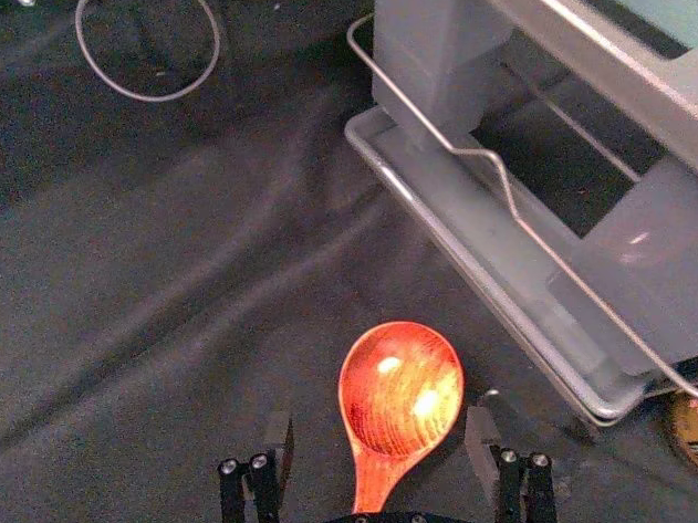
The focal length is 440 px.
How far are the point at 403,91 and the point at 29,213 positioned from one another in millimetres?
257

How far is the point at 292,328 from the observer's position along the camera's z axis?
0.26 metres

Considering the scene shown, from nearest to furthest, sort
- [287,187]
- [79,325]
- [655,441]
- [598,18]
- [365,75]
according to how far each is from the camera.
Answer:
[598,18]
[655,441]
[79,325]
[287,187]
[365,75]

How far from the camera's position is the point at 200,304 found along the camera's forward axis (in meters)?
0.26

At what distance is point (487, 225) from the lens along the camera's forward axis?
27.8 centimetres

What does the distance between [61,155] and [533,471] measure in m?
0.35

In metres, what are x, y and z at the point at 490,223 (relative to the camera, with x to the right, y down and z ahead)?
(0.091, -0.024, 0.278)

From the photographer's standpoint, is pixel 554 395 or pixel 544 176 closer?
pixel 554 395

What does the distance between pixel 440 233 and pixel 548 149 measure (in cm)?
12.1

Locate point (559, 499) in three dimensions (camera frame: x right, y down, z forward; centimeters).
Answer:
(10.6, 12.0, 21.6)

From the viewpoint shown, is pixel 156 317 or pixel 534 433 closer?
pixel 534 433

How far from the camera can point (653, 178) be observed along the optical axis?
0.14m

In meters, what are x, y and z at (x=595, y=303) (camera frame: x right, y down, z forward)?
(0.112, 0.019, 0.195)

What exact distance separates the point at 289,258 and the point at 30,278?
0.531ft

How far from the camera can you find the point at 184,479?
22.1cm

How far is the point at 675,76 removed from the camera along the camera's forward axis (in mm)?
117

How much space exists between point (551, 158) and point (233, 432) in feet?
0.92

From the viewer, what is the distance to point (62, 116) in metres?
0.33

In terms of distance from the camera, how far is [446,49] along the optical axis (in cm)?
19.8

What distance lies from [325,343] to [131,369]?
4.35 inches

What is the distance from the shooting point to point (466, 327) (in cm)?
25.7

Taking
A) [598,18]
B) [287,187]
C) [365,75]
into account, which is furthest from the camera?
[365,75]
